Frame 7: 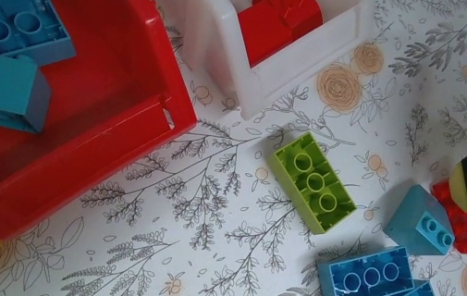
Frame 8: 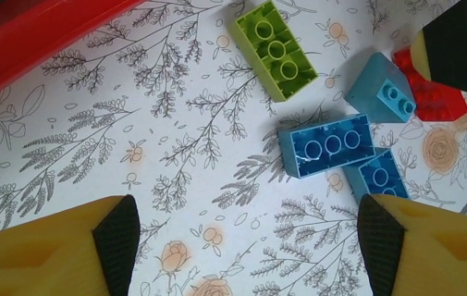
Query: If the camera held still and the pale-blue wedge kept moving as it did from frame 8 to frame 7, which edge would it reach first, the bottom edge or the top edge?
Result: the bottom edge
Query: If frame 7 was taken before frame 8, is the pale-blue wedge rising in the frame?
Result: yes
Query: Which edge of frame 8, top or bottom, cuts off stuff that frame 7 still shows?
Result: top
